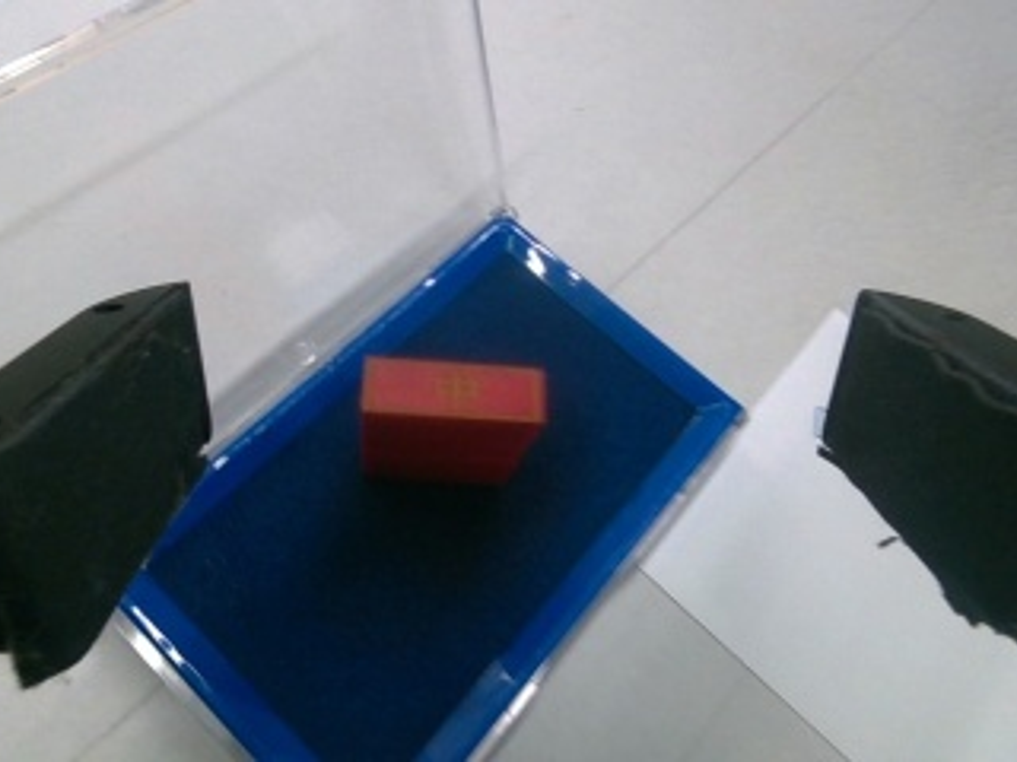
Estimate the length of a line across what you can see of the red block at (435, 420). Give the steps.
Physical size ≈ 3.1 cm
Edges: (363, 416), (540, 428)
Size in the image = √((540 − 363)² + (428 − 416)²) = 177 px
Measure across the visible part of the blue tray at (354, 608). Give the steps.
Physical size ≈ 8.1 cm
Edges: (282, 404), (565, 636)
Size in the image = √((565 − 282)² + (636 − 404)²) = 366 px
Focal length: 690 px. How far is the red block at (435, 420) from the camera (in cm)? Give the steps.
Distance = focal length × physical size / size in the image = 690 × 3.1 / 177 = 12.1 cm
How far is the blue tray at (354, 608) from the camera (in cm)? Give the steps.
Distance = focal length × physical size / size in the image = 690 × 8.1 / 366 = 15.3 cm
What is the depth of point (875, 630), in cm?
17.1
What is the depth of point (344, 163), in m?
0.21
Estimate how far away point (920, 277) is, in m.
0.22
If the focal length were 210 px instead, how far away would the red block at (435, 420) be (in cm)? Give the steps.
Distance = focal length × physical size / size in the image = 210 × 3.1 / 177 = 3.7 cm
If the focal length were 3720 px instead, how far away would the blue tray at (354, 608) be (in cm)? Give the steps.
Distance = focal length × physical size / size in the image = 3720 × 8.1 / 366 = 82.3 cm
